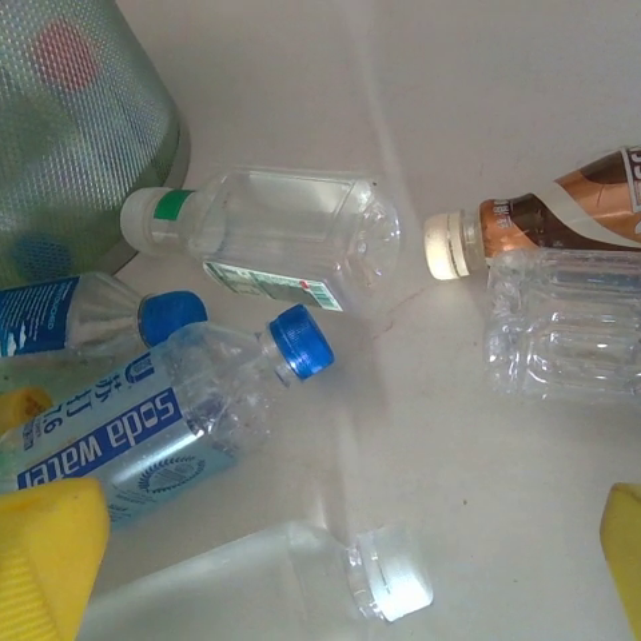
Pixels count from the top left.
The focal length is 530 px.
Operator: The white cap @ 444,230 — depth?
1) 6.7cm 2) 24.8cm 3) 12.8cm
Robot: 2) 24.8cm
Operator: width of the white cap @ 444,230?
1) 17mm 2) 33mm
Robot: 1) 17mm
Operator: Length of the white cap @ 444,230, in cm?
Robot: 3.2cm
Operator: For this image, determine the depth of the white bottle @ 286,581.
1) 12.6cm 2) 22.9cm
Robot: 2) 22.9cm
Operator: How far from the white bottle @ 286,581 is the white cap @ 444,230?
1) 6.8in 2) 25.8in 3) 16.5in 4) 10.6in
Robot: 1) 6.8in
